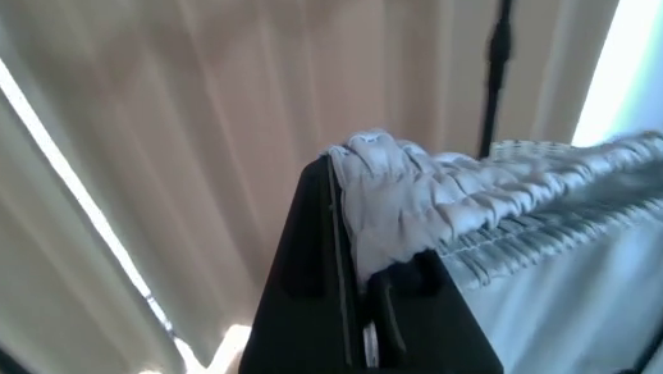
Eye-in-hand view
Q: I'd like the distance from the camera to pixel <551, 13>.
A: 98.9 centimeters
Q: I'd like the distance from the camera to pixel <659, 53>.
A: 108.4 centimeters
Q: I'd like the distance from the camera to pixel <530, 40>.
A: 100.3 centimeters
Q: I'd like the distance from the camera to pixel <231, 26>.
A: 64.7 centimeters
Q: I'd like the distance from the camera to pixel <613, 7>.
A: 104.2 centimeters
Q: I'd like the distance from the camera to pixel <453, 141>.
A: 107.4 centimeters
